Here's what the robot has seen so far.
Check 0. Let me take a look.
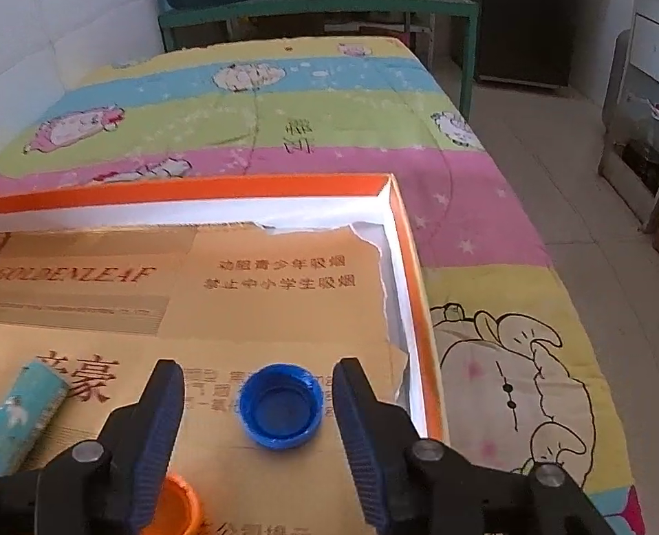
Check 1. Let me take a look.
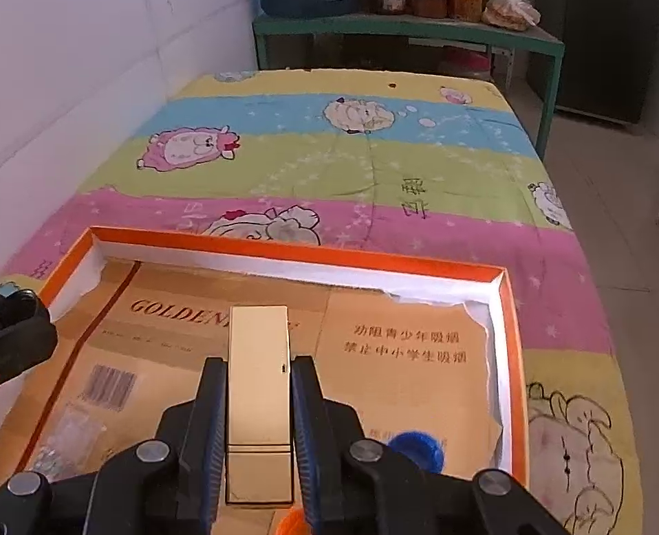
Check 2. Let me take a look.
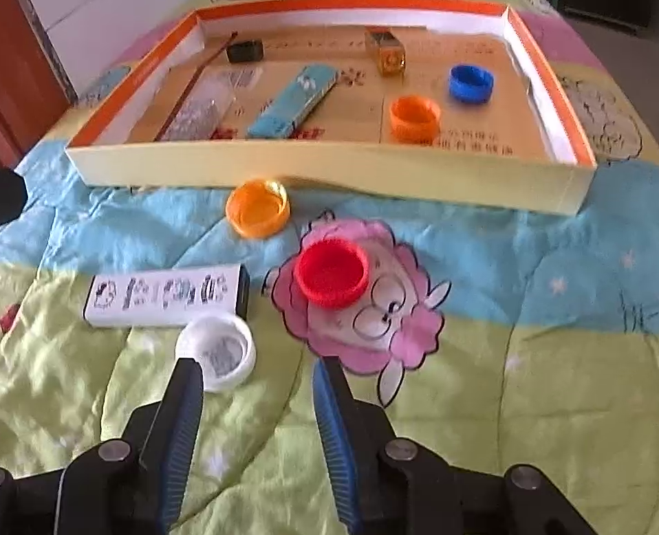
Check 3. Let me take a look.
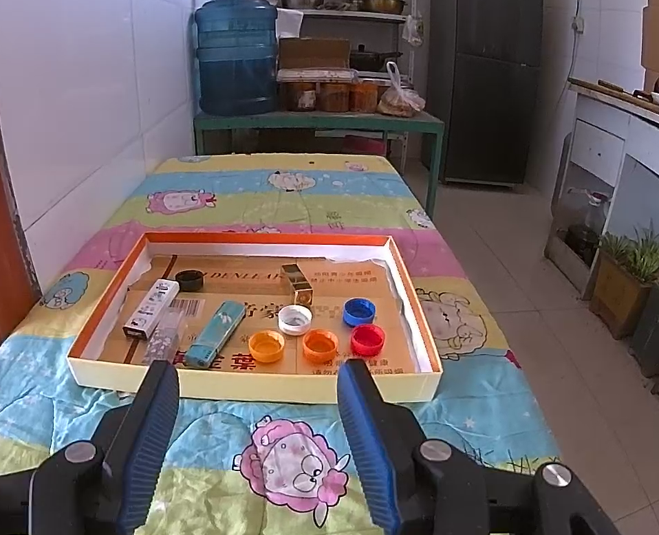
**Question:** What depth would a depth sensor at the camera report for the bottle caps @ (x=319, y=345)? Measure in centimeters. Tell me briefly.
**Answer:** Somewhere near 37.0cm.

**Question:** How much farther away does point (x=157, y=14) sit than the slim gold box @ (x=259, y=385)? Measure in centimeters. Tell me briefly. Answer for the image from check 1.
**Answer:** 40.2cm.

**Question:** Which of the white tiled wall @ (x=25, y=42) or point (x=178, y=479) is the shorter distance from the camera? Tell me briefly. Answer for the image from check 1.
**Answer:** Point (x=178, y=479) is closer to the camera.

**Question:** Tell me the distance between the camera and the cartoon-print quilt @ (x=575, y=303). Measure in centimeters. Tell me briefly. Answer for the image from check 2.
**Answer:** 16.6cm or so.

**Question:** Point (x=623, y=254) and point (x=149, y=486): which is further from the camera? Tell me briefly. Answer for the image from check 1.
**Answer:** That would be point (x=623, y=254).

